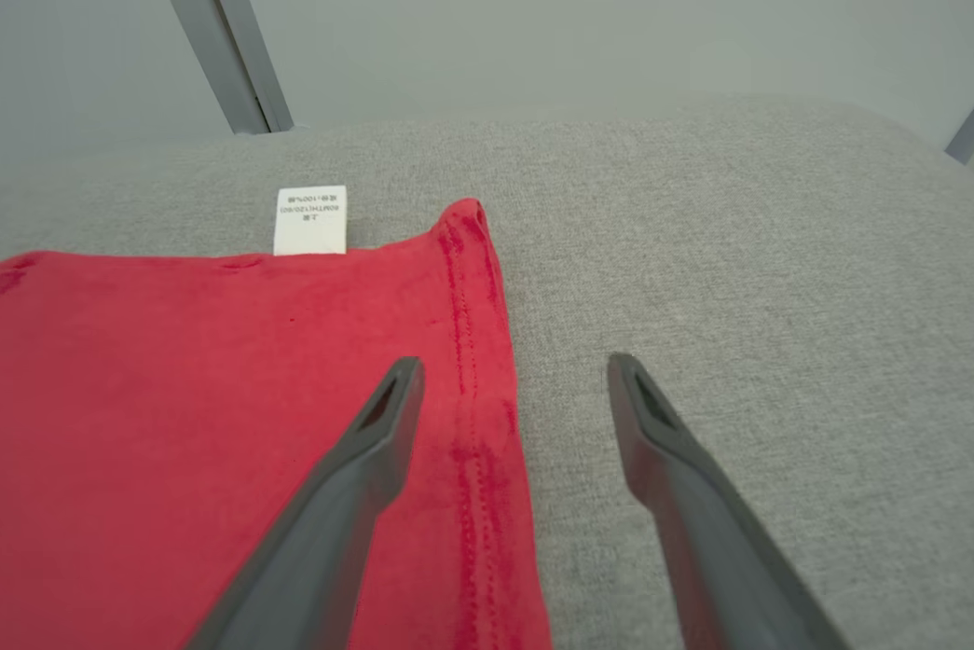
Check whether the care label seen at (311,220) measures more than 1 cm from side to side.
Yep.

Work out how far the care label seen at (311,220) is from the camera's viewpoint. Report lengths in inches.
Roughly 7.0 in from the viewpoint.

